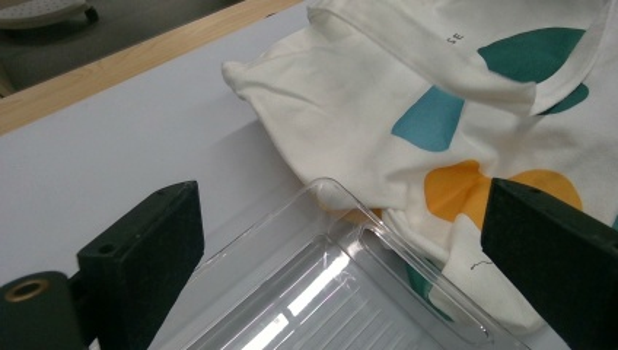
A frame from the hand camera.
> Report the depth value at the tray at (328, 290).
0.224 metres
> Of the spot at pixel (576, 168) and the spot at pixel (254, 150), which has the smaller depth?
The spot at pixel (576, 168)
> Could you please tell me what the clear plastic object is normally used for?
Holding or storing items
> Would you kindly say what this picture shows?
A robot's or hand-held gripper's dark jaws are seen above a table with a clear plastic container and a patterned white cloth item on it.
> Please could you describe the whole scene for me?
A pale tabletop with a wooden edge holds a transparent plastic container and a crumpled white fabric item printed with green, blue and yellow-orange shapes. Two dark gripper jaws come into view from the left and right sides. Part of a light-coloured object can be seen beyond the table in the top left corner.
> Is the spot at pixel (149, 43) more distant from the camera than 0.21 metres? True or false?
True
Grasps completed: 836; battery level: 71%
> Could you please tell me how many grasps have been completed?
836 grasps have been completed.
